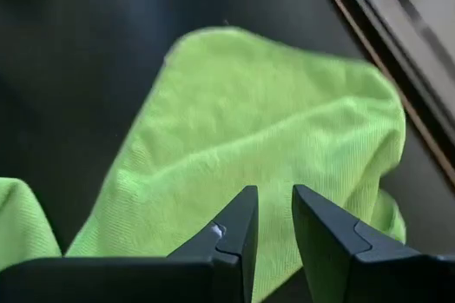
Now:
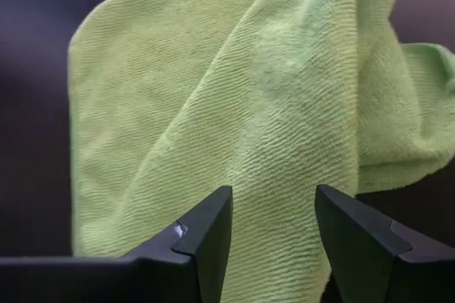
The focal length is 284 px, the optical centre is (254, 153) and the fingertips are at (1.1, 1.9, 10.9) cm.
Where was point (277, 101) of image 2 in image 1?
[297, 180]
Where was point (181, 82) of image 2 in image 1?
[241, 120]
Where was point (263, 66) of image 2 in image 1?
[300, 154]
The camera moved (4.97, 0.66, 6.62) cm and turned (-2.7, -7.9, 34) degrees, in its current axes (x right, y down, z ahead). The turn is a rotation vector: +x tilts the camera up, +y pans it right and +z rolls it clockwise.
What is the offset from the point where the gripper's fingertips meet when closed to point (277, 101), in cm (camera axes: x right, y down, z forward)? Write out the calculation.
Match in image 1: (297, 180)
Lens distortion: small
With the camera's turn undone = (297, 180) rotated by (2.7, 7.9, -34) degrees = (340, 127)
Disparity in x = 340 - 277 = 63 px
Pixels from centre = 340 - 254 = 86 px
Depth = (focal length · move right - pixels from centre · move ahead) / disparity = (284 · 4.97 - 86 · 6.62) / 63 = (1411.48 - 569.32) / 63 = 842.16 / 63 = 13.4 cm
Right of the camera = (x - centre x) · depth / focal length = (277 - 254) · 13.4 / 284 = 1.1 cm
Down from the camera = (y - centre y) · depth / focal length = (101 - 153) · 13.4 / 284 = -2.5 cm
From the fingertips = (right, down, depth) - fingertips = (1.1, -2.5, 13.4) - (1.1, 1.9, 10.9) = (0.0, -4.4, 2.5) cm
Between the fingers? no
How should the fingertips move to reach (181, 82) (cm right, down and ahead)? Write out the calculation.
Match in image 1: (241, 120)
Lens distortion: small
With the camera's turn undone = (241, 120) rotated by (2.7, 7.9, -34) degrees = (258, 109)
Disparity in x = 258 - 181 = 77 px
Pixels from centre = 258 - 254 = 4 px
Depth = (focal length · move right - pixels from centre · move ahead) / disparity = (284 · 4.97 - 4 · 6.62) / 77 = (1411.48 - 26.48) / 77 = 1385 / 77 = 18.0 cm
Right of the camera = (x - centre x) · depth / focal length = (181 - 254) · 18.0 / 284 = -4.6 cm
Down from the camera = (y - centre y) · depth / focal length = (82 - 153) · 18.0 / 284 = -4.5 cm
From the fingertips = (right, down, depth) - fingertips = (-4.6, -4.5, 18.0) - (1.1, 1.9, 10.9) = (-5.7, -6.4, 7.1) cm
Between the fingers? no
